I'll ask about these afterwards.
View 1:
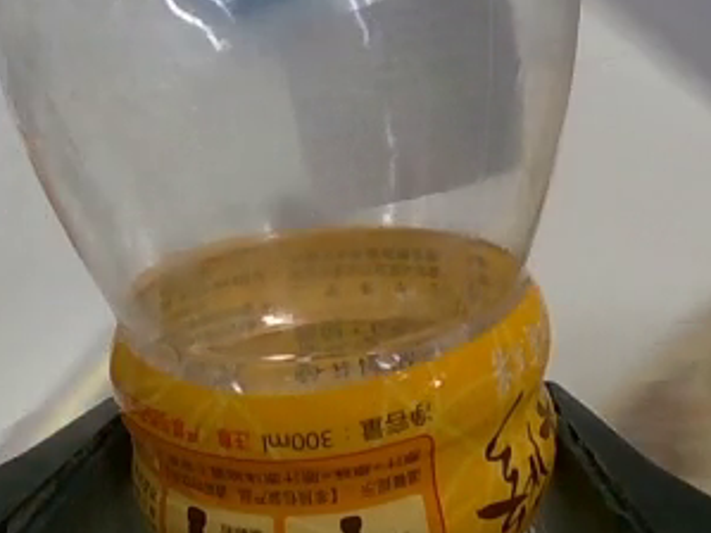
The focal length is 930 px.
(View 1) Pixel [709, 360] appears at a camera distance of 34 cm.
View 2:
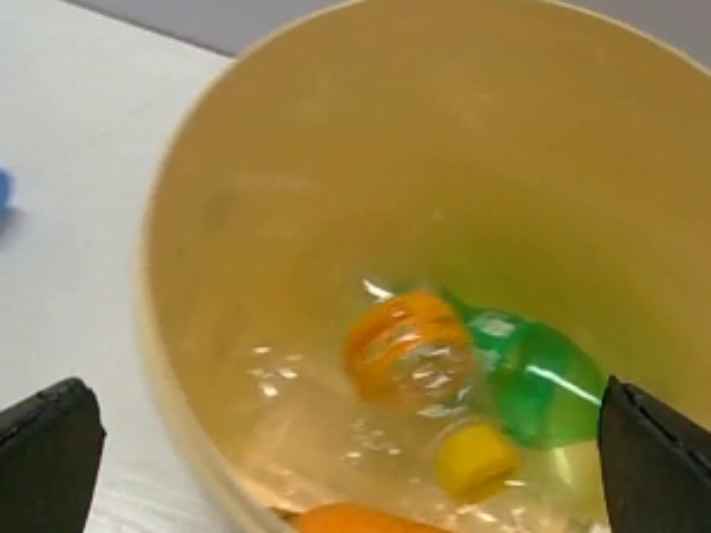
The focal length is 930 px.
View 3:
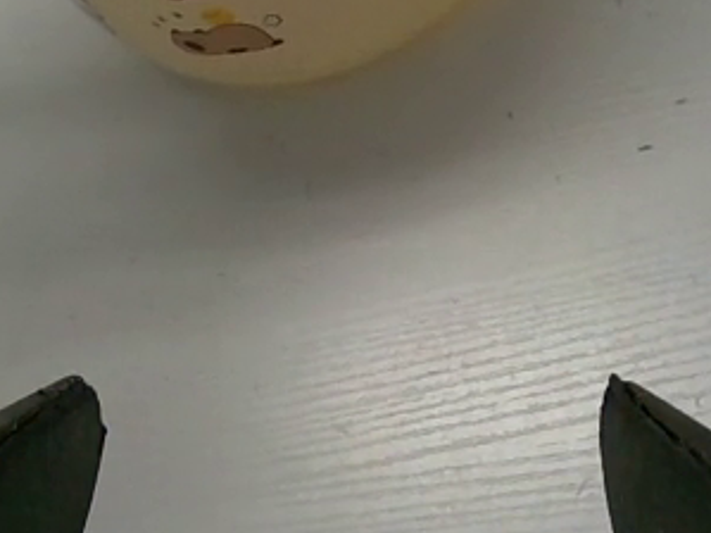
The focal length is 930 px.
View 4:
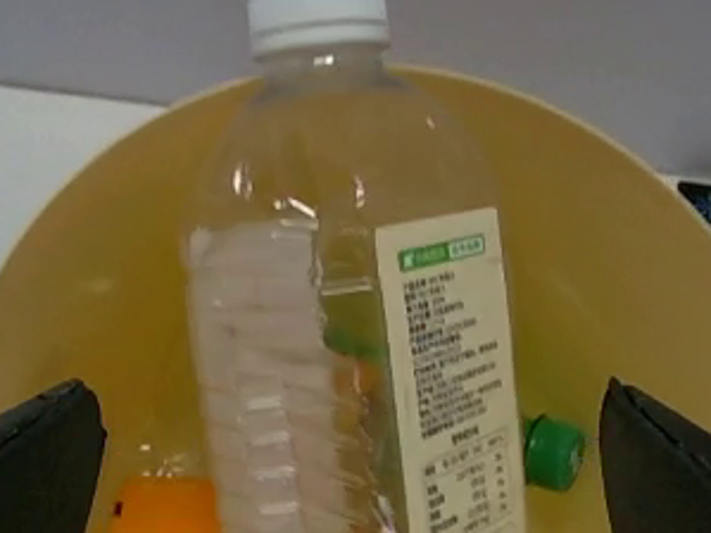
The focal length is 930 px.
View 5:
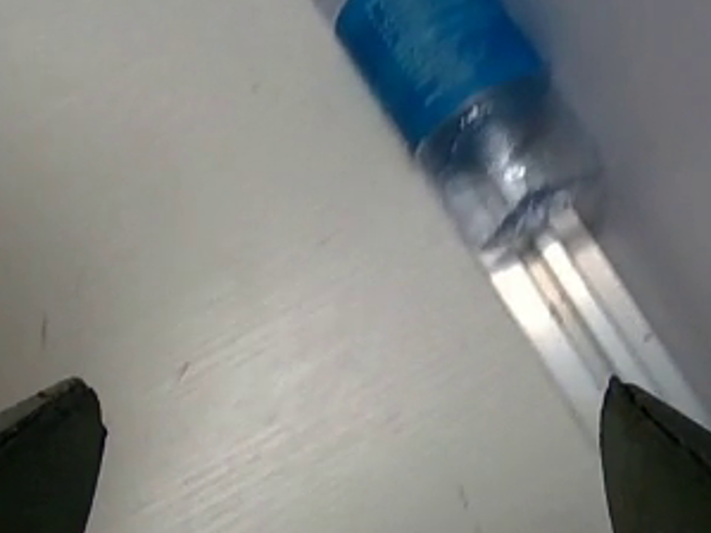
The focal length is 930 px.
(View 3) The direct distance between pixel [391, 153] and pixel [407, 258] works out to 4 cm.
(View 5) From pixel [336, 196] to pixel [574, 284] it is 10 cm.
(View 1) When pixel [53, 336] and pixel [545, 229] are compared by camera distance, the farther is pixel [545, 229].
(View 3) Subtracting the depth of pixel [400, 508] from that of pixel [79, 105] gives 10 cm.
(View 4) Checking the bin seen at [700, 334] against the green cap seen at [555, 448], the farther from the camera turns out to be the green cap.
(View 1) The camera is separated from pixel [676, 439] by 35 cm.
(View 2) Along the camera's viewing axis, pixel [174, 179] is 31 cm out.
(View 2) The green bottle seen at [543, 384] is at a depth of 45 cm.
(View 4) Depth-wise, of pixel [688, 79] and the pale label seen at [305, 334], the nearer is the pale label seen at [305, 334].
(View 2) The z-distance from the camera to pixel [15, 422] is 12 cm.
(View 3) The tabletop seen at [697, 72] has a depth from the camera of 33 cm.
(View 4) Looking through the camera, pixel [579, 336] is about 36 cm away.
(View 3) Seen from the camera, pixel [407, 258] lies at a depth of 34 cm.
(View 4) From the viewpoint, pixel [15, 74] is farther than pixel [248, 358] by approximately 28 cm.
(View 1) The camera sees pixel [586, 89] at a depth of 57 cm.
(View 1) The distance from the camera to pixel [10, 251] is 43 cm.
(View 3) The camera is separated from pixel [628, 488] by 13 cm.
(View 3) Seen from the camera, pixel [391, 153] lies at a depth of 36 cm.
